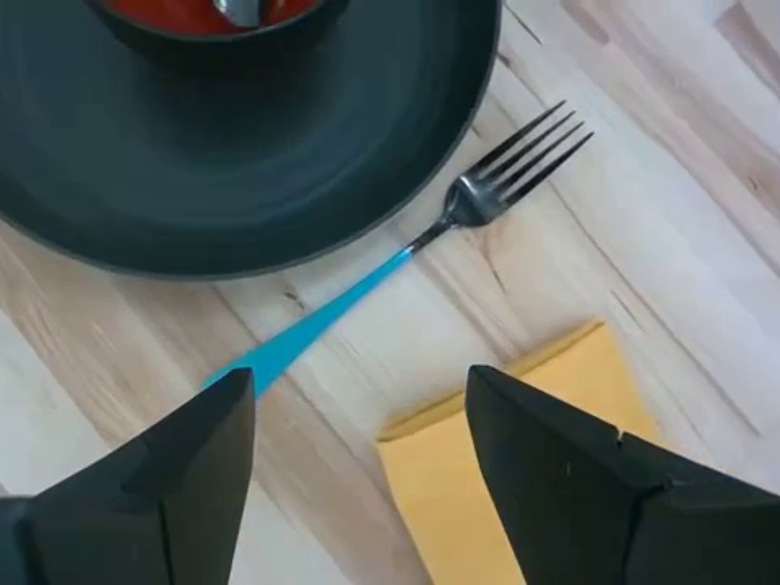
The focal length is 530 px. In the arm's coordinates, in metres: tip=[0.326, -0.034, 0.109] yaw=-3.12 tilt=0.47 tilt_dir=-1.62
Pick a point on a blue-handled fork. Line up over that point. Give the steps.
Blue-handled fork: at (350, 309)
Spot straight below the gripper: (326, 369)
Offset right in the picture ≈ 0.011 m
Offset up in the picture ≈ 0.026 m
Picture right, in the arm's axes = (cos(yaw), sin(yaw)) = (cos(-3.12), sin(-3.12)) = (-1.000, -0.022)
Picture up, in the arm's axes = (-sin(yaw), cos(yaw)) = (0.022, -1.000)
Move = offset right × picture right + offset up × picture up = 0.011 × (-1.000, -0.022) + 0.026 × (0.022, -1.000) = (-0.010, -0.026) m
Target = tip + move = (0.326, -0.034) + (-0.010, -0.026) = (0.316, -0.060) m
Distance to move = √((-0.010)² + (-0.026)²) = 0.028 m
Lined up before the move (within 0.02 m)? 0.028 ≥ 0.02, so no
